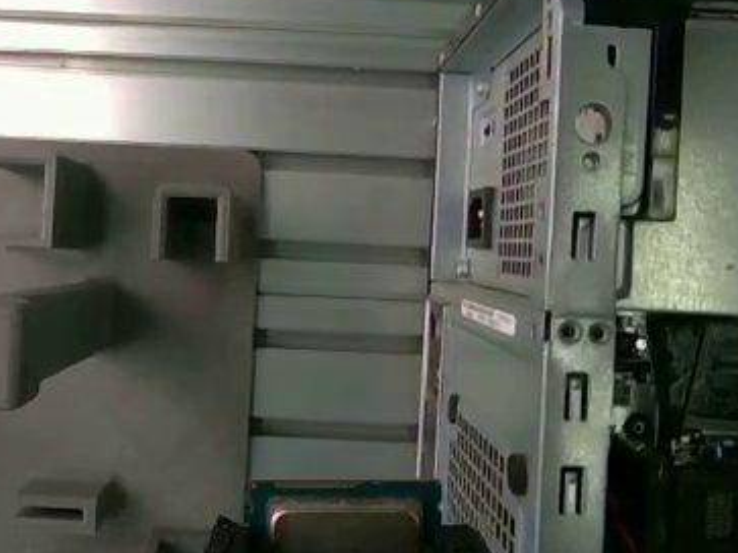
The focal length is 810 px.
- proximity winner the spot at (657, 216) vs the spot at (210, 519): The spot at (657, 216).
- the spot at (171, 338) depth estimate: 0.352 meters.
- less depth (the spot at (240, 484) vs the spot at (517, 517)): The spot at (517, 517).
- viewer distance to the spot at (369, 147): 0.362 meters.
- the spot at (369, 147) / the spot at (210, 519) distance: 0.180 meters.
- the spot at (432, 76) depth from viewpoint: 0.364 meters.
